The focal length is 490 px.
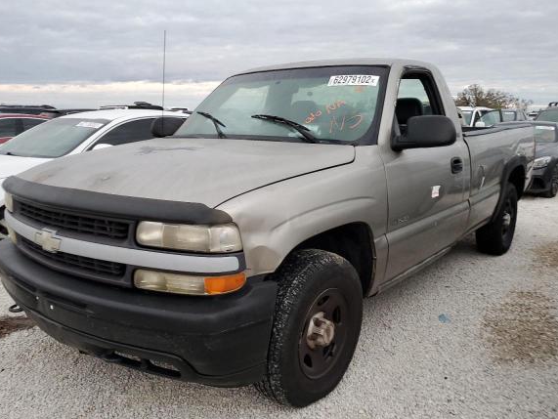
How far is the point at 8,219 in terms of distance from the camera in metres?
2.73

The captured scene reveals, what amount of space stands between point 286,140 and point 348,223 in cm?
69

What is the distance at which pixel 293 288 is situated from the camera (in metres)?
2.24

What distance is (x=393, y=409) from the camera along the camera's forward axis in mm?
2516

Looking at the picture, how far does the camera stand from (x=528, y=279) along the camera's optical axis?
4.53 m

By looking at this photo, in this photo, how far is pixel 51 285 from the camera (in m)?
2.21

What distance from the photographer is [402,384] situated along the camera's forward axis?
2754 millimetres

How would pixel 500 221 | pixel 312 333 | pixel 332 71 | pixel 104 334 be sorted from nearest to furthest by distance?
pixel 104 334 → pixel 312 333 → pixel 332 71 → pixel 500 221

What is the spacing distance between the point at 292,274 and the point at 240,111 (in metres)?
1.52

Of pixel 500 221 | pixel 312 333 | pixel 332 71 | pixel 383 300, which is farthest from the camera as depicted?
pixel 500 221

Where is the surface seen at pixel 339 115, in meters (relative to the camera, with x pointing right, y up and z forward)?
(0.37, 0.58, 3.04)

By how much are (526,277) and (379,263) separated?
2.40 meters

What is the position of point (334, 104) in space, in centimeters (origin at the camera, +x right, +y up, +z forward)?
(35, 66, 310)

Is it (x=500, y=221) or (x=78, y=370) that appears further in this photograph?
(x=500, y=221)

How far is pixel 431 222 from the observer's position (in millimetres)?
3419

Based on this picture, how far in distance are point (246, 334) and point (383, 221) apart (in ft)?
3.99

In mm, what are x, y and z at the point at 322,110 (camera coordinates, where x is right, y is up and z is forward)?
(274, 616, 3087)

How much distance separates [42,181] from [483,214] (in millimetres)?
3630

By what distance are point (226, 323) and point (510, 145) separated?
4.02m

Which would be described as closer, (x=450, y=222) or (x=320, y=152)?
(x=320, y=152)

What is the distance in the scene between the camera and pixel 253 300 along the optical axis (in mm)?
2033

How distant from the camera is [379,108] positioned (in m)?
3.03

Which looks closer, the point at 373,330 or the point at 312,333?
the point at 312,333
